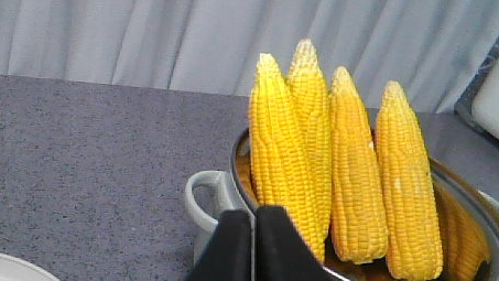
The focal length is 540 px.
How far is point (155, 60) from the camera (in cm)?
77.4
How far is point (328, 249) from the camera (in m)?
0.483
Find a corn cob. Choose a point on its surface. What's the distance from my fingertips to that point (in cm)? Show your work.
Where the fingertips would meet: at (252, 245), depth ≈ 12.0 cm
Corn cob: at (413, 258), depth ≈ 46.9 cm
Ahead = object depth − fingertip depth = 46.9 − 12.0 = 34.9 cm
Right of the fingertips ≈ 13.9 cm
Down from the fingertips ≈ 9.8 cm
Distance = √(ahead² + right² + down²) = √(34.9² + 13.9² + 9.8²) = 38.8 cm
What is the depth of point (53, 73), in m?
0.728
